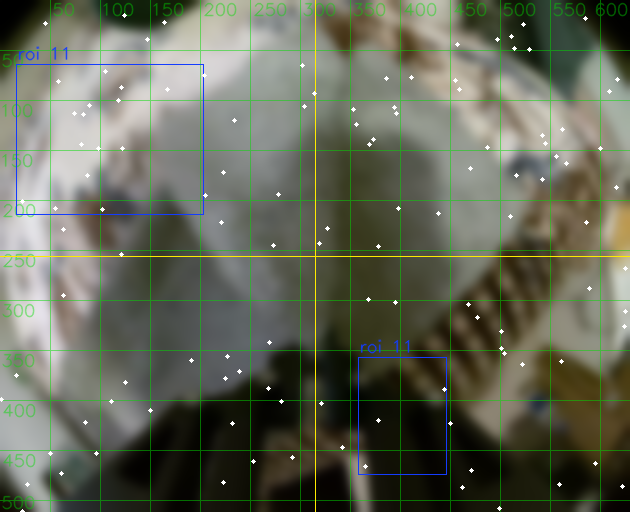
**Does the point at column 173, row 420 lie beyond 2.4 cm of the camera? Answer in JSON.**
{"answer": true}

